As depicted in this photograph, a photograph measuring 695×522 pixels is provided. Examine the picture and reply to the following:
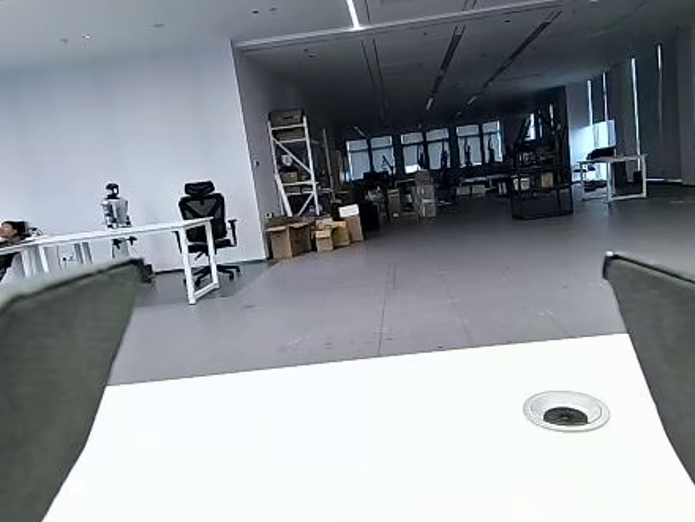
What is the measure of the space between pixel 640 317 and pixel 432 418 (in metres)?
0.34

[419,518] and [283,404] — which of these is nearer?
[419,518]

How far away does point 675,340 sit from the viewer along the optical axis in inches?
2.70

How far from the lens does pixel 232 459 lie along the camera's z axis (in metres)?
0.40

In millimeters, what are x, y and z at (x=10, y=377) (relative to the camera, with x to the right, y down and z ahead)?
(-43, 15, 68)

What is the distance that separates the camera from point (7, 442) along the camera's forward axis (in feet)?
0.22

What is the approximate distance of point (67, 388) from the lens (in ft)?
0.27

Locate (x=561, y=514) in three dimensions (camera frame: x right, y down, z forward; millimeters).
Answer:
(128, 152, 275)

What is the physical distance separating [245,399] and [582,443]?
316 millimetres

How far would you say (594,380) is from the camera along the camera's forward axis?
0.41 meters

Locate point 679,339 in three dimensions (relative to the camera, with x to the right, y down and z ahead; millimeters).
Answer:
(50, 12, 67)

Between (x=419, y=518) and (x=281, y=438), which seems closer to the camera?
(x=419, y=518)

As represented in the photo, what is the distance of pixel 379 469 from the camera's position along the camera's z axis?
1.151 ft

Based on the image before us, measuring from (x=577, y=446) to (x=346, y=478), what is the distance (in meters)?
0.17

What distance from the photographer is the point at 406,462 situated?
35.0 cm

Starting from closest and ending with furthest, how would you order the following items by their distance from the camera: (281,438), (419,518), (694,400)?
(694,400) → (419,518) → (281,438)

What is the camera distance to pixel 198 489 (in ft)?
1.22

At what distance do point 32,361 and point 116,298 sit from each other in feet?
0.07

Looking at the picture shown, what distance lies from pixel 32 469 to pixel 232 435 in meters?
0.39

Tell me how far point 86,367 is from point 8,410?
0.02 m

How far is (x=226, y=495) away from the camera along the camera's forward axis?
14.13 inches

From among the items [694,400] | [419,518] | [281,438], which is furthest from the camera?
[281,438]
